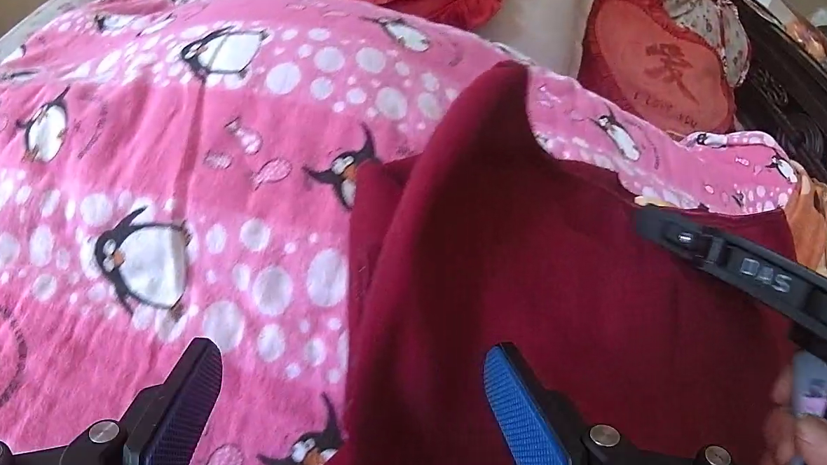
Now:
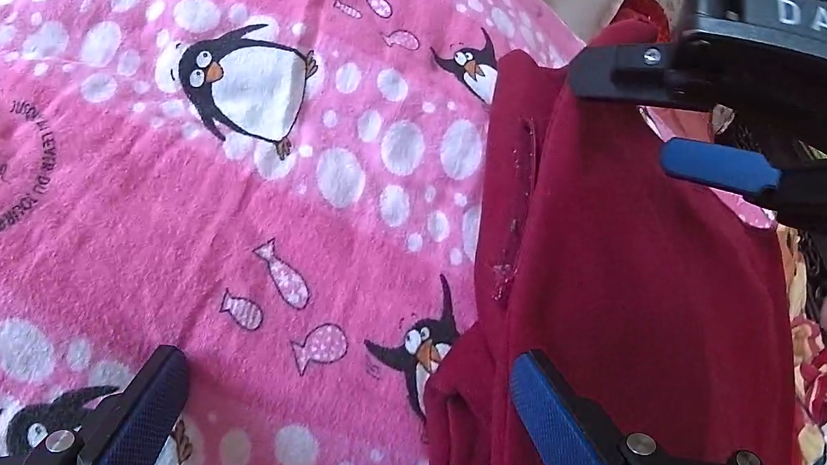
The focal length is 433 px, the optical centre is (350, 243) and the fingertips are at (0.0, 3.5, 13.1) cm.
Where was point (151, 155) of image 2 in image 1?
[85, 336]
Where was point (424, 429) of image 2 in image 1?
out of view
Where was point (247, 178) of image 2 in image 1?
[151, 344]
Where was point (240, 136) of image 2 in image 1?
[145, 307]
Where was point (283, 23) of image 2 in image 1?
[158, 201]
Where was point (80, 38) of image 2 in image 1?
[26, 243]
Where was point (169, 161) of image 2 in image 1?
[97, 340]
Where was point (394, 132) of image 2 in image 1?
[261, 279]
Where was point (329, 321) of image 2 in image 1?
[227, 443]
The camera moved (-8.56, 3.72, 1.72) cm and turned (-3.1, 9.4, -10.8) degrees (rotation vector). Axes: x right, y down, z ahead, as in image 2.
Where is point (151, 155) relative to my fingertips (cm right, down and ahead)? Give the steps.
Same point in image 1: (85, 336)
Lens distortion: too large to triangulate
Depth ≈ 12.9 cm
Right of the camera ≈ -6.5 cm
Down from the camera ≈ -2.9 cm
From the fingertips = (right, down, depth) - fingertips = (-6.5, -2.9, 12.9) - (0.0, 3.5, 13.1) = (-6.5, -6.4, -0.2) cm
Would the fingertips close on that exact spot? no
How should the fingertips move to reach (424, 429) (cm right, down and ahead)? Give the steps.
Same point in image 1: out of view, so can't triangulate
Depth ≈ 13.5 cm
Right of the camera ≈ 2.5 cm
Down from the camera ≈ 6.3 cm
From the fingertips = (right, down, depth) - fingertips = (2.5, 6.3, 13.5) - (0.0, 3.5, 13.1) = (2.5, 2.8, 0.4) cm
Would the fingertips close on that exact spot? no
